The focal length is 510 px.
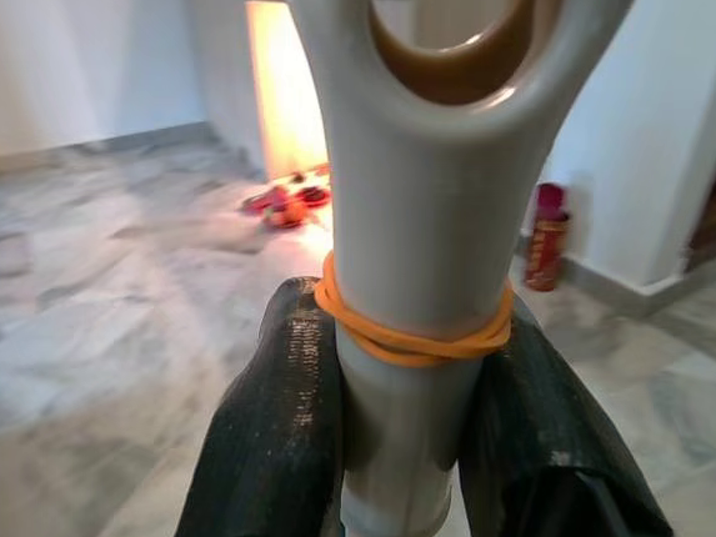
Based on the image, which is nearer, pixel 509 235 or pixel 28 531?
pixel 509 235

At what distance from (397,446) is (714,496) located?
1.123 m

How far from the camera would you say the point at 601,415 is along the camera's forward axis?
70mm

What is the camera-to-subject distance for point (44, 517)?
3.048ft

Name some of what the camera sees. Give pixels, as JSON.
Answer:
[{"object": "orange rubber band", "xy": [410, 332]}]

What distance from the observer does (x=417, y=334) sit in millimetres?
60

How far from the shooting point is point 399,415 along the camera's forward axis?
6.8cm

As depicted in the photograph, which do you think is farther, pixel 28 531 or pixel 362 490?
pixel 28 531

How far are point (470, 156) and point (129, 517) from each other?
107.5cm

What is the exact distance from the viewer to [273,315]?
0.079m

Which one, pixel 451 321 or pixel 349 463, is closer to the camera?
pixel 451 321

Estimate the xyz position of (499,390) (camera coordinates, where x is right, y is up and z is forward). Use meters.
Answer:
(0.020, -0.017, 0.072)

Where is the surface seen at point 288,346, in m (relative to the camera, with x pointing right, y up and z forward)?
(-0.009, -0.010, 0.068)

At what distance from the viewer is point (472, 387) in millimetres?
70

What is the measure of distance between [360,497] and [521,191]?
2.27 inches

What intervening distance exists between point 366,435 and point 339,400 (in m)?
0.011

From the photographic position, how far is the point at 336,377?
6.6cm

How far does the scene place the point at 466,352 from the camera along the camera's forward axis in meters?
0.060
